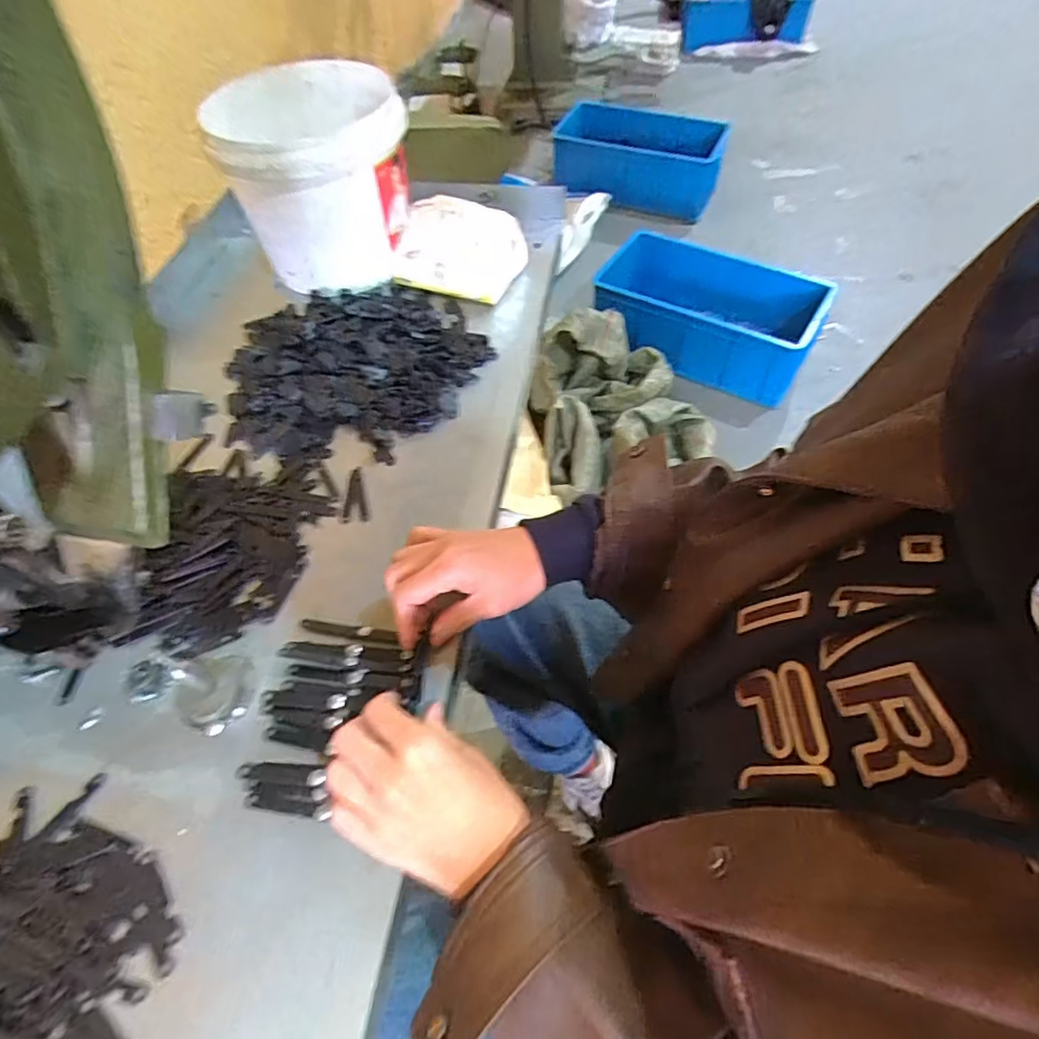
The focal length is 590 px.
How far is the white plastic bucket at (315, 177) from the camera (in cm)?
60.6
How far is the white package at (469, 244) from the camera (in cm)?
59.6
